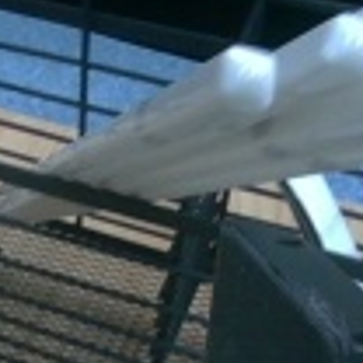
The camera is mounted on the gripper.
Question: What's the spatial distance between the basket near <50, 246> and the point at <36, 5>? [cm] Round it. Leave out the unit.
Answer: 12

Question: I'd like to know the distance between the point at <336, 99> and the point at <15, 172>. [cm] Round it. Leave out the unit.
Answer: 11

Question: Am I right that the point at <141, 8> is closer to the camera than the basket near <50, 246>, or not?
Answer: No.

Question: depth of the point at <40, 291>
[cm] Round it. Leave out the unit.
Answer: 33

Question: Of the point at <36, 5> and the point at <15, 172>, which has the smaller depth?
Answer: point at <15, 172>

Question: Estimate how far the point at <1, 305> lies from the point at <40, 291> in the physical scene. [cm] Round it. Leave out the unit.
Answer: 2

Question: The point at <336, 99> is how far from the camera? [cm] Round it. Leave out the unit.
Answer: 11

